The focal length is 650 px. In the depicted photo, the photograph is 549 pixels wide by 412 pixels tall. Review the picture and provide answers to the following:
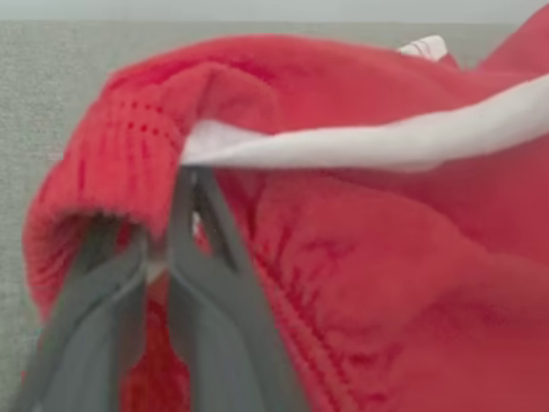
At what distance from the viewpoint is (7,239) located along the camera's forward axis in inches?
7.80

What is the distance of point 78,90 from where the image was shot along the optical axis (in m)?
0.28

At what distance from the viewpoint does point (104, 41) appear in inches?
12.87

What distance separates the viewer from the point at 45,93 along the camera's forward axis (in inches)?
10.58
